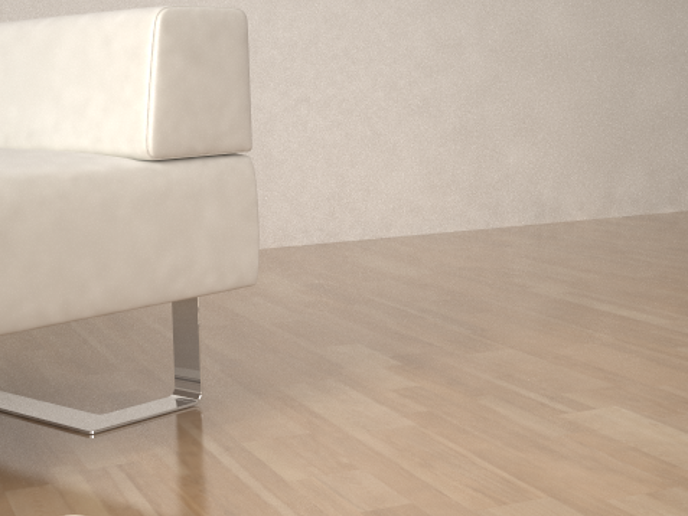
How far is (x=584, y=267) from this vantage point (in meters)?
3.07

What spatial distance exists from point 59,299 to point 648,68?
2954 mm

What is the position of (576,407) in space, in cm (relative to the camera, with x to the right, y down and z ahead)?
(33, 21, 181)

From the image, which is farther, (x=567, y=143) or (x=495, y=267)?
(x=567, y=143)

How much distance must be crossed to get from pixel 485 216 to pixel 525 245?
0.43 metres

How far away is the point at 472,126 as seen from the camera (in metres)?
3.86

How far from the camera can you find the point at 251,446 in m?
1.69

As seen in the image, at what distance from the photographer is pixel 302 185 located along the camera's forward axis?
3.68 meters

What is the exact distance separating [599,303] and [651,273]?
1.34 feet

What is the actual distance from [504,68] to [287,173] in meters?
0.78

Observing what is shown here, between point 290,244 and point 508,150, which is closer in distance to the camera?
point 290,244

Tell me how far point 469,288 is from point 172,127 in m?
1.31

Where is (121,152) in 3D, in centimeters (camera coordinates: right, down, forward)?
(-29, -14, 166)

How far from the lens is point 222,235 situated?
5.67ft

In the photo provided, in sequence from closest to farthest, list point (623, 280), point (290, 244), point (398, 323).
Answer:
1. point (398, 323)
2. point (623, 280)
3. point (290, 244)

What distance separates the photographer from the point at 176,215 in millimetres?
1664

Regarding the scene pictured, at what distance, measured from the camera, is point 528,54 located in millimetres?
3914

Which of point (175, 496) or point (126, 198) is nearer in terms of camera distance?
point (175, 496)

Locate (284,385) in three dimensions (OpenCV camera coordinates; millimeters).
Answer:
(-91, 195, 2006)

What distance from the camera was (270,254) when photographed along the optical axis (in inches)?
139

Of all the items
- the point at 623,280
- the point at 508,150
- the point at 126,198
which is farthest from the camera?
the point at 508,150

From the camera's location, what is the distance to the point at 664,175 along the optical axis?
13.6ft

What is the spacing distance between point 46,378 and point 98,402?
0.21 m
